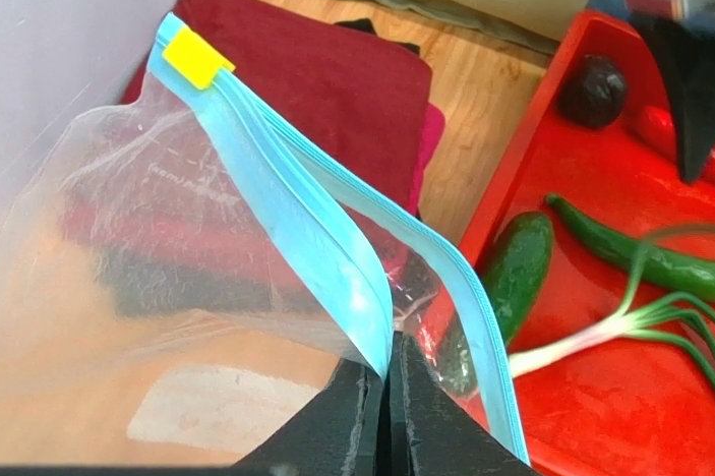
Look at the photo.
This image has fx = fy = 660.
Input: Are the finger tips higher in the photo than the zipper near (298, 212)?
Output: No.
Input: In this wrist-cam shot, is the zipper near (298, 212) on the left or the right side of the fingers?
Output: Left, that's it.
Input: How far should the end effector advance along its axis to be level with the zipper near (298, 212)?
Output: 0.3 inches more.
